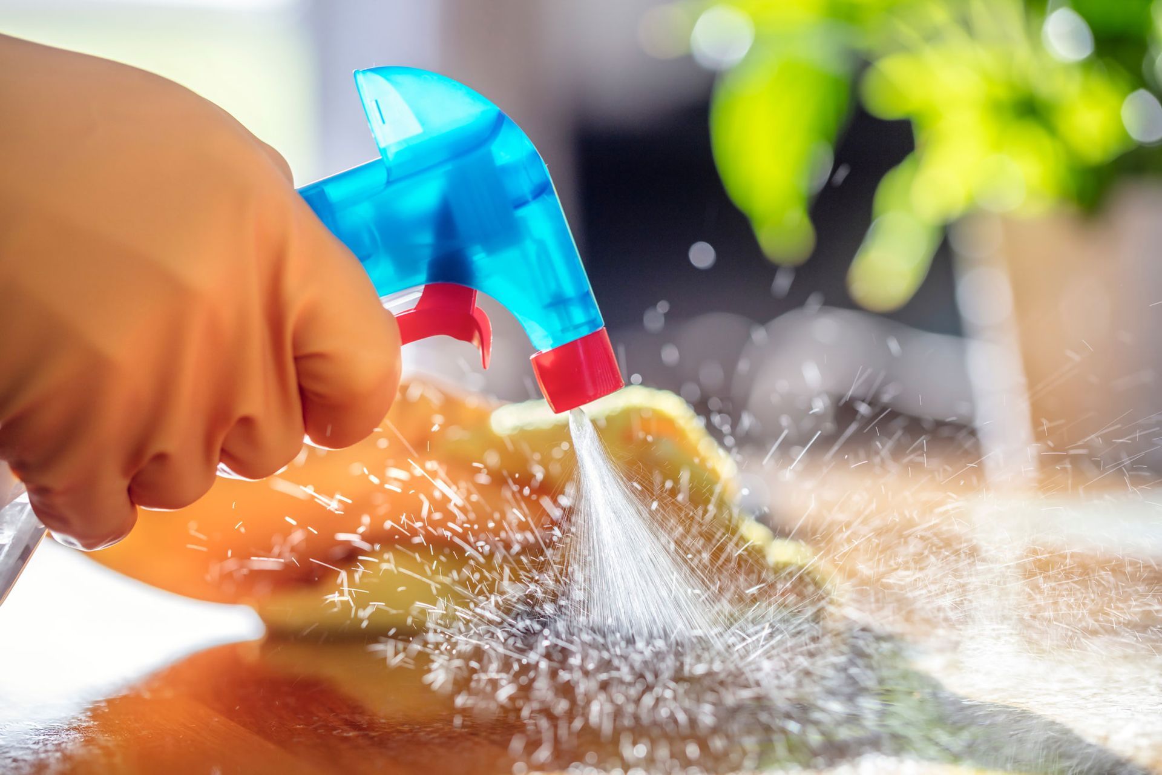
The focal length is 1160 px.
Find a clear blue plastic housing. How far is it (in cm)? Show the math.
Location: (457, 204)
Endpoints: (357, 86), (596, 330)
Apparent size = sqrt((596 - 357)**2 + (330 - 86)**2) = 342 px
True size ~ 7.1 cm
Depth = focal length * true size / apparent size = 1160 * 7.1 / 342 = 24.1 cm
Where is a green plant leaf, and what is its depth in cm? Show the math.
Location: (780, 134)
Endpoints: (766, 255), (794, 36)
Apparent size = sqrt((794 - 766)**2 + (255 - 36)**2) = 221 px
True size ~ 6.8 cm
Depth = focal length * true size / apparent size = 1160 * 6.8 / 221 = 35.7 cm
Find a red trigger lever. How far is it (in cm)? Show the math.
Location: (448, 317)
Endpoints: (400, 313), (492, 329)
Apparent size = sqrt((492 - 400)**2 + (329 - 313)**2) = 93 px
True size ~ 2.0 cm
Depth = focal length * true size / apparent size = 1160 * 2.0 / 93 = 24.9 cm
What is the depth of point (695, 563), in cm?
29.5
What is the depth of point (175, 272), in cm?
20.2
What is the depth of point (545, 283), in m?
0.25
